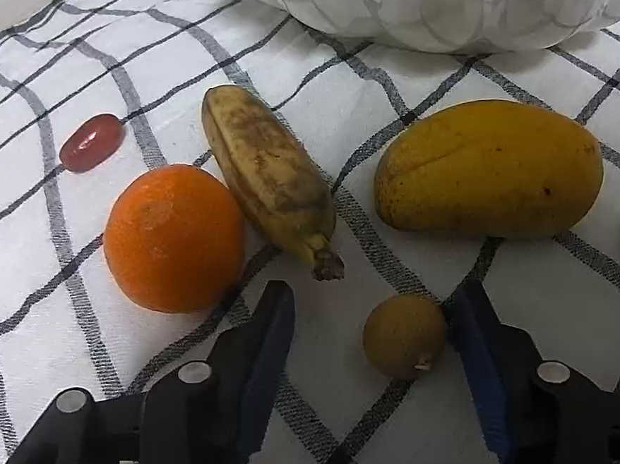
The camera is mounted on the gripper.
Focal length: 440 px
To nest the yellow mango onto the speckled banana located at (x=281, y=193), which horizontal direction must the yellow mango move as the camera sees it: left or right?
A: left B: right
A
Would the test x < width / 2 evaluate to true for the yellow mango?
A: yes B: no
B
